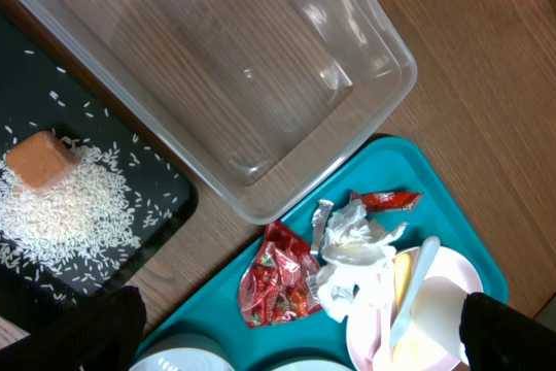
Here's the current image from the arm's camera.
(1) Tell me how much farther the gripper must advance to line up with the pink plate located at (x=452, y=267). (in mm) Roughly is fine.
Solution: 251
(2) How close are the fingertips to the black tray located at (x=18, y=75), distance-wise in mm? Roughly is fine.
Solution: 327
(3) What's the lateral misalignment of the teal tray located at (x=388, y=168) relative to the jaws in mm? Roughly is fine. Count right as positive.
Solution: 96
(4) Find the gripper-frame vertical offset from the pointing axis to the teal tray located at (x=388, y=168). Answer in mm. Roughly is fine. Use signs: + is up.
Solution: -76
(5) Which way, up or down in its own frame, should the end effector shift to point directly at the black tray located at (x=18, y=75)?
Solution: up
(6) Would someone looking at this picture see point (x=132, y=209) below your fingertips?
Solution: no
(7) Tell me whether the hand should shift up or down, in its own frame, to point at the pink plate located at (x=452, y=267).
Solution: down
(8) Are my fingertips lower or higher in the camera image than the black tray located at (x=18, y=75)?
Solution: lower
